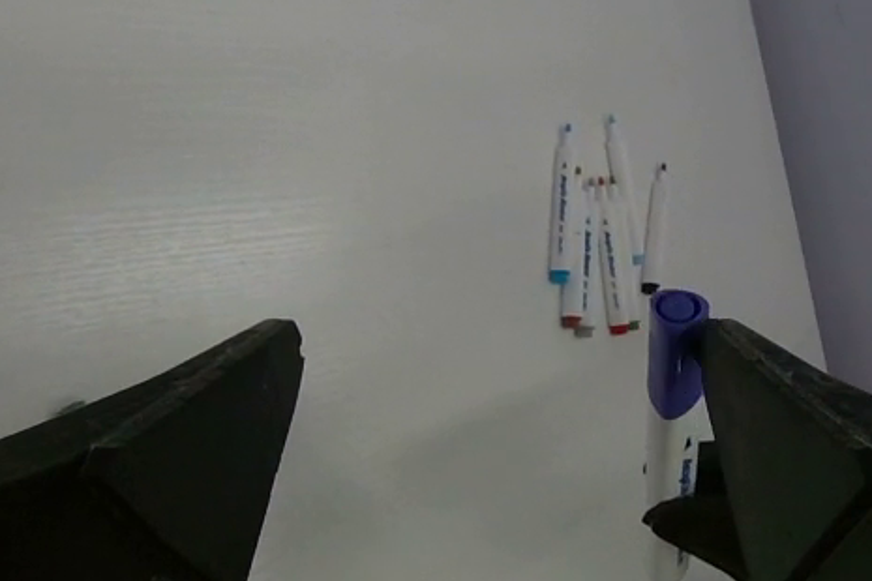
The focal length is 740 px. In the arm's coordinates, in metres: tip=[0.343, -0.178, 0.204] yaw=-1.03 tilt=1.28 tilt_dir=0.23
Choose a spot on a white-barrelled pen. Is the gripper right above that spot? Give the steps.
White-barrelled pen: at (657, 212)
Spot straight below the gripper: (147, 385)
Offset right in the picture ≈ 0.358 m
Offset up in the picture ≈ 0.151 m
Picture right, in the arm's axes = (cos(yaw), sin(yaw)) = (cos(-1.03), sin(-1.03)) = (0.515, -0.857)
Picture up, in the arm's axes = (-sin(yaw), cos(yaw)) = (0.857, 0.515)
Move = offset right × picture right + offset up × picture up = 0.358 × (0.515, -0.857) + 0.151 × (0.857, 0.515) = (0.314, -0.229) m
New position = tip + move = (0.343, -0.178) + (0.314, -0.229) = (0.657, -0.407) m
Distance to move = √(0.314² + (-0.229)²) = 0.389 m
Lined up (within 0.02 m)? 0.389 ≥ 0.02, so no
